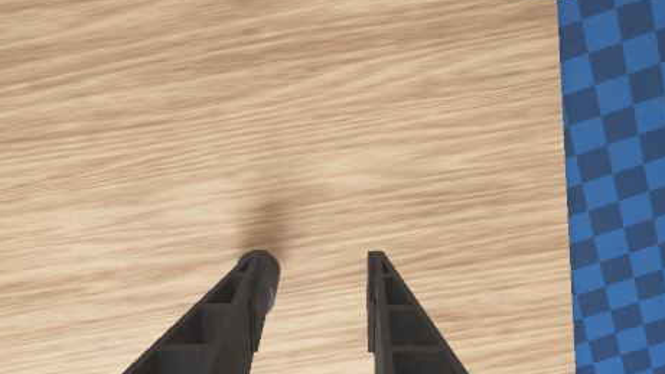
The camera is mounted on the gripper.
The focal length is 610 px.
Distance from camera: which is greater, the spot at (x=514, y=81) or the spot at (x=507, y=295)?
the spot at (x=507, y=295)
How much distance separates the camera from the spot at (x=273, y=110)?
32.1cm
camera to the spot at (x=150, y=296) distance pls
36.3cm
Depth of the spot at (x=494, y=277) from the viewer?
35.5cm
Please tell me the depth of the spot at (x=593, y=241) as seen from the camera.
34.8cm
How far into the scene is the spot at (x=36, y=263), counting from the camera?
35.7cm
Checking: how far is the spot at (x=273, y=110) from the spot at (x=494, y=277)?
16.1cm
